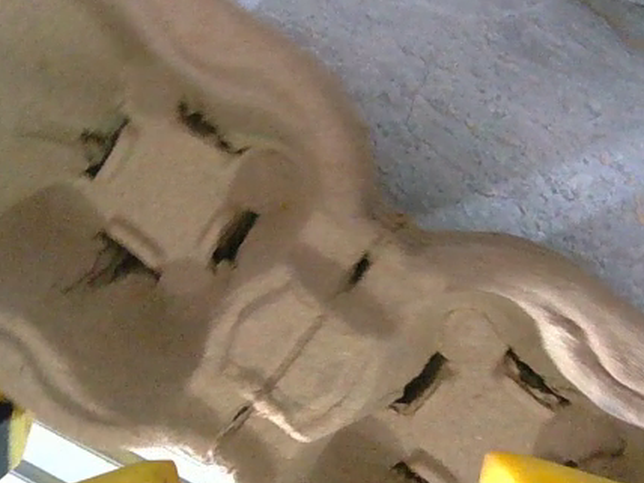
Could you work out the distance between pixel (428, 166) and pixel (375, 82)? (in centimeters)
My estimate is 3.1 centimeters.
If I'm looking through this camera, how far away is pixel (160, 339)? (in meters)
Somewhere near 0.148 meters.
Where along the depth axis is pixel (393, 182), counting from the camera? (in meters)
Estimated at 0.187 meters.
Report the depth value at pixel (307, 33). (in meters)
Roughly 0.185 meters from the viewpoint.
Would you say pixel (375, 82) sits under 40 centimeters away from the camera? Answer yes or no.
Yes
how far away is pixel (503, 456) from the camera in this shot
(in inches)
It's roughly 3.4 inches from the lens.
